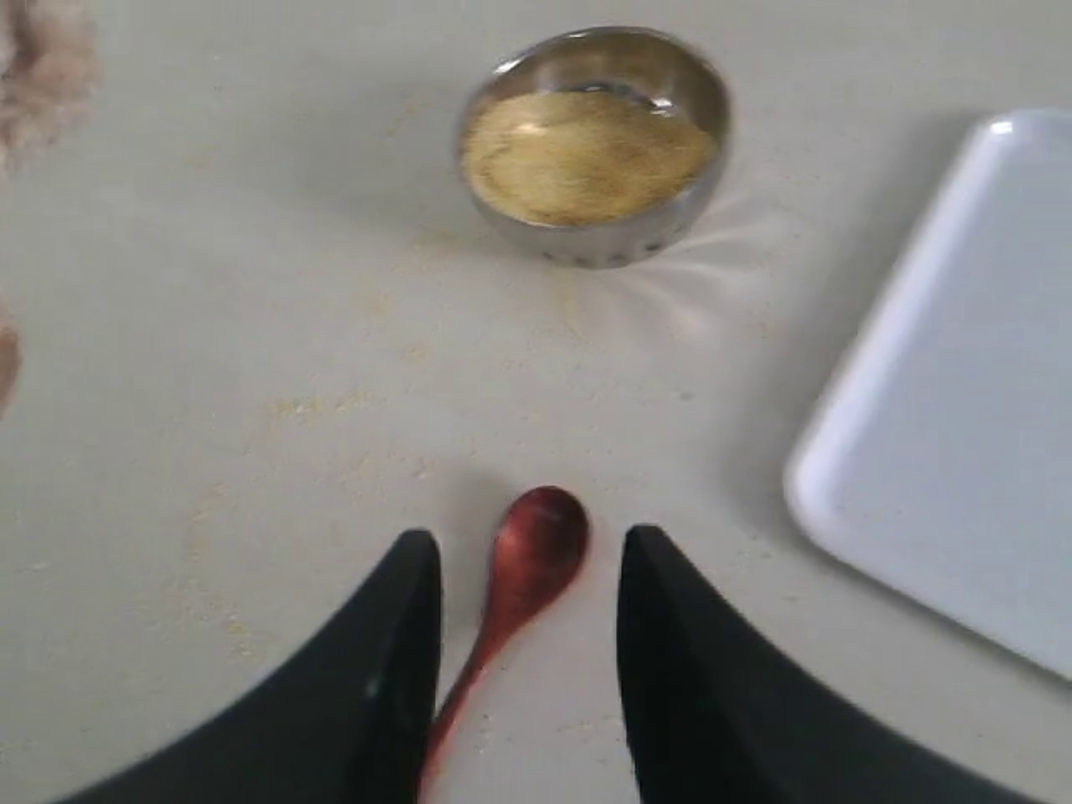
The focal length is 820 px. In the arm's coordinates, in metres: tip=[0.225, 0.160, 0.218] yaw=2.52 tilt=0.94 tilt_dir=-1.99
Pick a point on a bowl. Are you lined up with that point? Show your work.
Bowl: at (642, 66)
Where the gripper would land if lowered vertically: (676, 770)
Gap right in the image ~ 0.014 m, after correcting for the viewing angle (in raw pixels, the point is left of the landing spot)
Gap up in the image ~ 0.330 m
Image right, in the arm's axes = (cos(yaw), sin(yaw)) = (cos(2.52), sin(2.52)) = (-0.813, 0.582)
Image up, in the arm's axes = (-sin(yaw), cos(yaw)) = (-0.582, -0.813)
Move = gap right * image right + gap up * image up = 0.014 * (-0.813, 0.582) + 0.330 * (-0.582, -0.813) = (-0.203, -0.260) m
Goal = tip + move = (0.225, 0.160) + (-0.203, -0.260) = (0.022, -0.100) m
Length of the move = sqrt((-0.203)**2 + (-0.260)**2) = 0.330 m
Lined up (within 0.02 m)? 0.330 >= 0.02, so no
